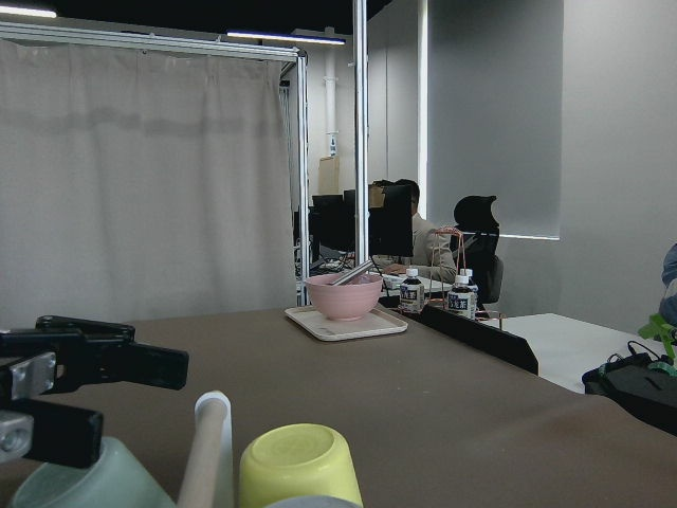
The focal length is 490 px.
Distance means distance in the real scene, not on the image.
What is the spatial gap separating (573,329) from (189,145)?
4.766 feet

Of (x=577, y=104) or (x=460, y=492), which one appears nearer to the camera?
(x=460, y=492)

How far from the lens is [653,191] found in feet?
8.26

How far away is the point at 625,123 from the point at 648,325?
185.2 cm

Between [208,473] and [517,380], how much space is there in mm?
678

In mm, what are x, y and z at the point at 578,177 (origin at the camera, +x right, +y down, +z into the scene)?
(1436, -453, 2948)

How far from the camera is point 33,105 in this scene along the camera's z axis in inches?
64.47

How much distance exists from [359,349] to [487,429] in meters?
0.38

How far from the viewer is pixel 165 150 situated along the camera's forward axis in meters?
1.79

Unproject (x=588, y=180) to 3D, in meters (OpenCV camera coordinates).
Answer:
(1.468, -0.425, 2.885)

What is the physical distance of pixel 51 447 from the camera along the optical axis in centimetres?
25.0

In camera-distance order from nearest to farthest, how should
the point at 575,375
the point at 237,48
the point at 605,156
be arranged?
the point at 575,375, the point at 237,48, the point at 605,156

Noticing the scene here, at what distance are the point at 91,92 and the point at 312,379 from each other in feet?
4.69

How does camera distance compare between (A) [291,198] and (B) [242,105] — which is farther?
(A) [291,198]

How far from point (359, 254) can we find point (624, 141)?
6.673ft

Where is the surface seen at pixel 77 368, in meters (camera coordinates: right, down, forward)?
(-0.165, 0.073, 0.308)

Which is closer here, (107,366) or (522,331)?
(107,366)

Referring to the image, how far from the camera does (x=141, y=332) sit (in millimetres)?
1123

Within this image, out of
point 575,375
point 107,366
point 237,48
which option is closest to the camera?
point 107,366

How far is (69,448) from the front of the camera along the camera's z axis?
252mm

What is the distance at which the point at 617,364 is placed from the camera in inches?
32.49

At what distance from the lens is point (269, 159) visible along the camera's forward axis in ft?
6.30

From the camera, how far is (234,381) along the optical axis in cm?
80.2
